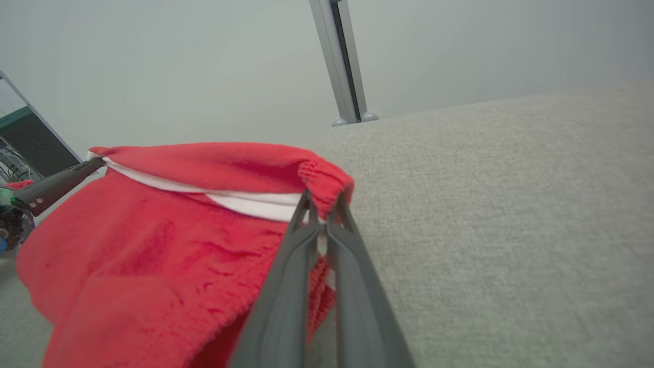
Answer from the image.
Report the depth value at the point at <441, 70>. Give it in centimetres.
47.7 centimetres
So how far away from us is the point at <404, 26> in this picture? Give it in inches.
17.5 inches
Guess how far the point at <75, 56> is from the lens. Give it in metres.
0.602 metres
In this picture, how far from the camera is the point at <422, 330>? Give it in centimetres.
9.9 centimetres
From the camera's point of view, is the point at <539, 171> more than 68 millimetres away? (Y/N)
Y
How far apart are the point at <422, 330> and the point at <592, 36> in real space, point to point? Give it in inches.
23.2 inches
